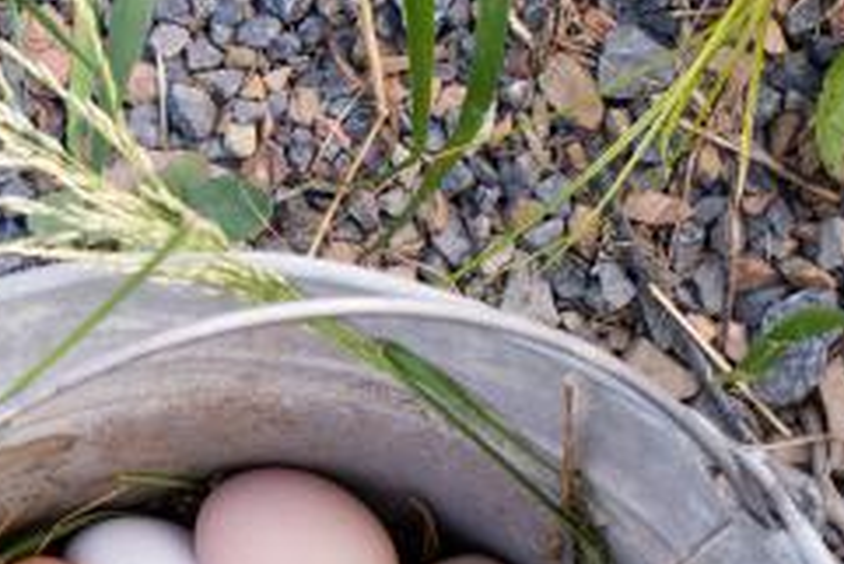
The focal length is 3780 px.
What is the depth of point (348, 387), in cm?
90.4
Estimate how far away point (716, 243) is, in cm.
97.1
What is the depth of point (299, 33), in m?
0.984
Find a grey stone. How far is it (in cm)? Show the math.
Location: (793, 355)
Opposite edges: (782, 404), (807, 292)
Apparent span = sqrt((807 - 782)^2 + (404 - 292)^2) = 115 px
Physical span: about 2.9 cm
Depth = focal length * physical span / apparent span = 3780 * 2.9 / 115 = 95.3 cm
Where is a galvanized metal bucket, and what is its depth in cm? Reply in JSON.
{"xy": [187, 408], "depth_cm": 92.3}
